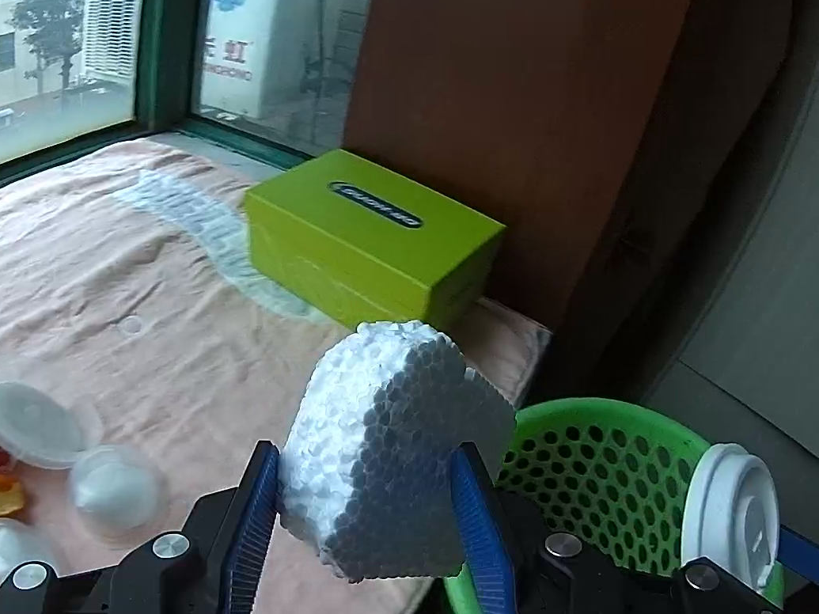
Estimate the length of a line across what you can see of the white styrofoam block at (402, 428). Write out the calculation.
Physical size: about 6.1 cm
Edge pixels: (345, 577), (440, 333)
Size in pixels = sqrt((440 - 345)^2 + (577 - 333)^2) = 262 px
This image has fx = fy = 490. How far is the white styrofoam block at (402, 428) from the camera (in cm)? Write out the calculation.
Distance from the camera = focal length * physical size / size in pixels = 490 * 6.1 / 262 = 11.4 cm
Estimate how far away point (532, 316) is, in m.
0.502
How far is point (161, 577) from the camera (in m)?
0.065
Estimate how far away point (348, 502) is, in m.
0.098
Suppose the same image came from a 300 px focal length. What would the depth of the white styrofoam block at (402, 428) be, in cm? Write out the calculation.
Distance from the camera = focal length * physical size / size in pixels = 300 * 6.1 / 262 = 7.0 cm
